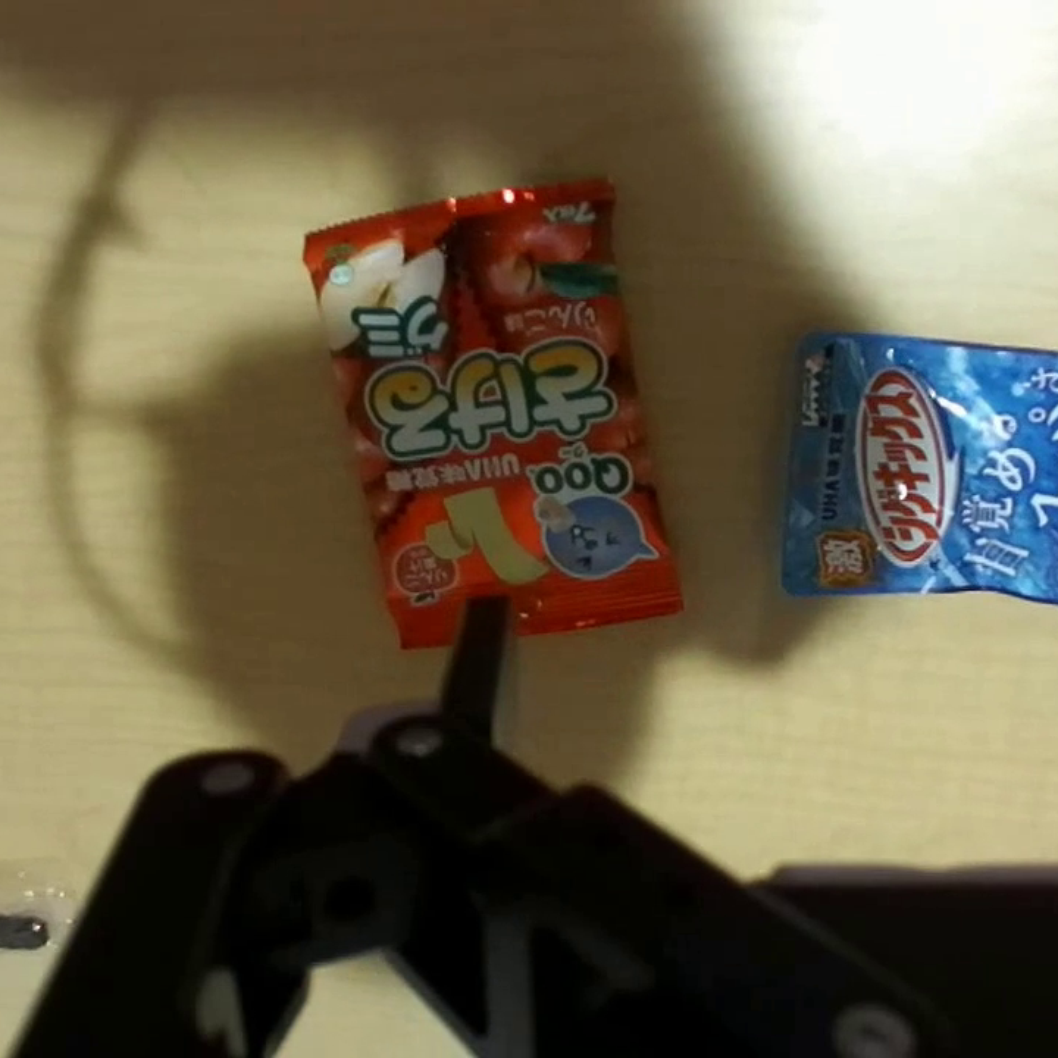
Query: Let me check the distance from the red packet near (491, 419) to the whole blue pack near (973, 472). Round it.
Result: 16 centimeters
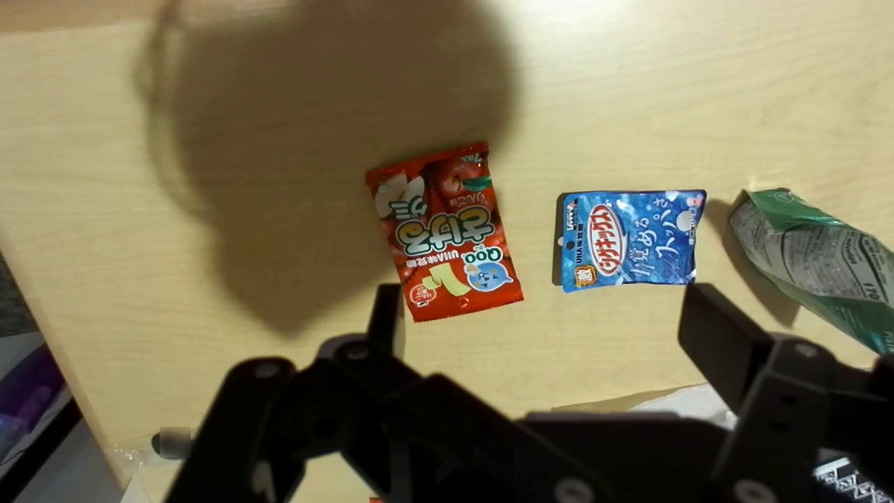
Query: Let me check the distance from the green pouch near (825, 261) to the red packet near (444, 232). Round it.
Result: 26 centimeters
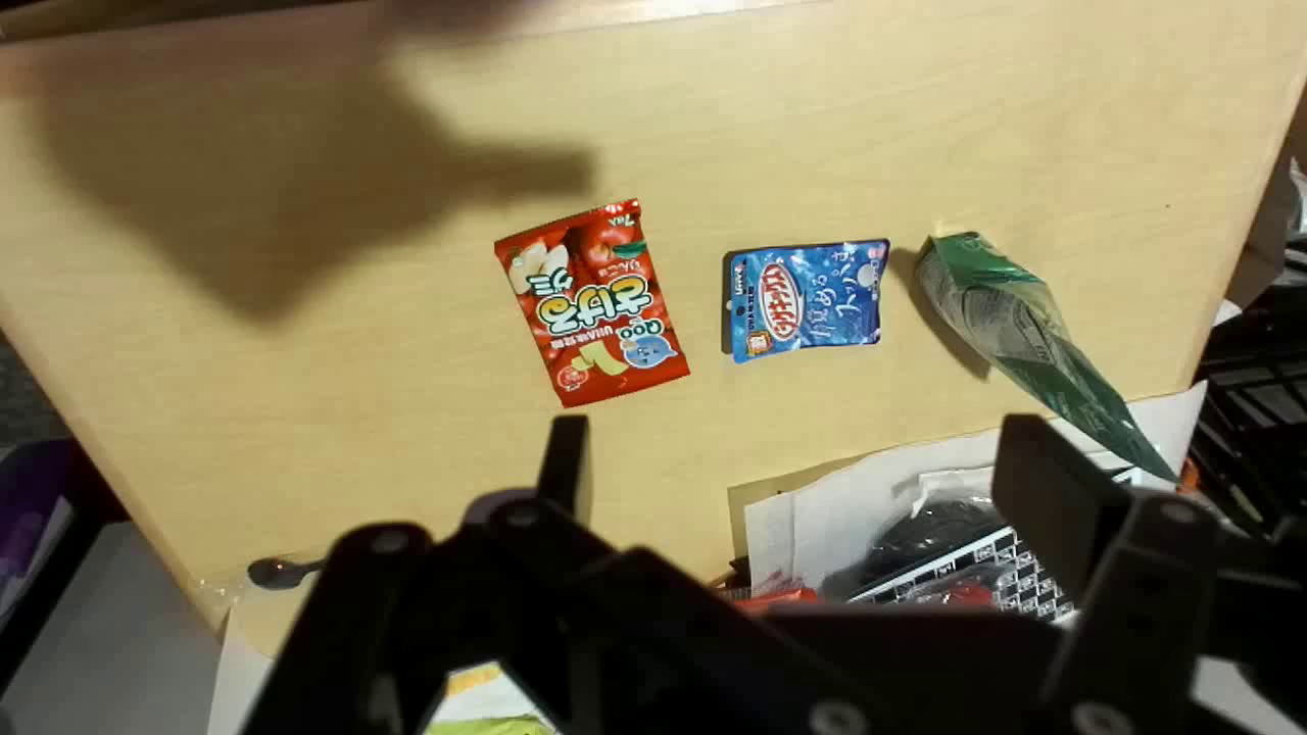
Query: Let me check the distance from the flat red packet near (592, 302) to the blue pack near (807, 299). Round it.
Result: 16 centimeters
